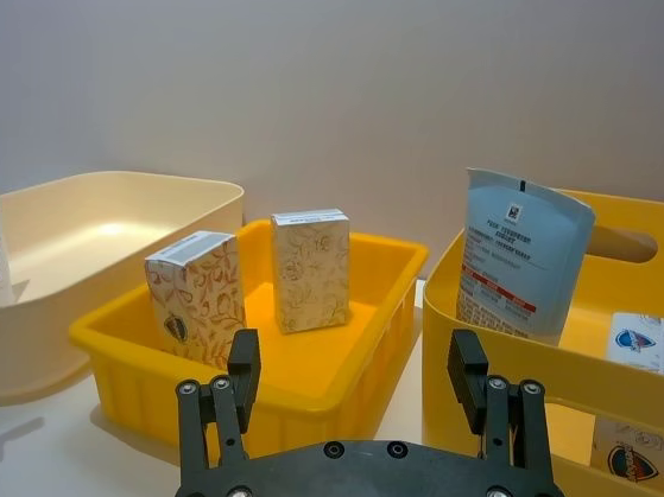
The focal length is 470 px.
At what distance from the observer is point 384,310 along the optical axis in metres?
0.314

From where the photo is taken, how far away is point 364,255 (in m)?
0.442

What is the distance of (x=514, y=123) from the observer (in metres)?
0.439

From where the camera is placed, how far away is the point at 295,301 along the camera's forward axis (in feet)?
1.301

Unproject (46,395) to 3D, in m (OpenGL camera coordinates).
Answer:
(-0.205, -0.106, -0.330)

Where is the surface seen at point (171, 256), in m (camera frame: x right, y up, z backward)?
(-0.107, -0.006, -0.309)

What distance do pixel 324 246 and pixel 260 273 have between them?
118 millimetres

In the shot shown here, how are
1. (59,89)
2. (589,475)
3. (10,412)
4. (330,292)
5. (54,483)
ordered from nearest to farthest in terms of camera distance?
1. (589,475)
2. (54,483)
3. (10,412)
4. (330,292)
5. (59,89)

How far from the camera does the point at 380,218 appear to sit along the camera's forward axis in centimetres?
52.5

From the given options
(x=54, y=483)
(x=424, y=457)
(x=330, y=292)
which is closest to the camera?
(x=424, y=457)

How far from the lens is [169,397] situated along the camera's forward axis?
0.870ft

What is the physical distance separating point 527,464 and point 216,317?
0.813 feet

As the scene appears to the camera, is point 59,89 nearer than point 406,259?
No

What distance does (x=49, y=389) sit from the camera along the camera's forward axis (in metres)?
0.332

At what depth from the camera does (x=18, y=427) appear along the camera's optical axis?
30.2 cm

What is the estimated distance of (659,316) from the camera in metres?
0.430

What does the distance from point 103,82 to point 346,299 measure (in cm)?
45.3

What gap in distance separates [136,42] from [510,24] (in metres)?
0.430

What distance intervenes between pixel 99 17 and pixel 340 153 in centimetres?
35.5

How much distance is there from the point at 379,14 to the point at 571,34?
0.173 metres

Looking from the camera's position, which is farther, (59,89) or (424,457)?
(59,89)

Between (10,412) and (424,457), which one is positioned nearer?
(424,457)

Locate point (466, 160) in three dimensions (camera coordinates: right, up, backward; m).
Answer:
(0.134, 0.088, -0.467)
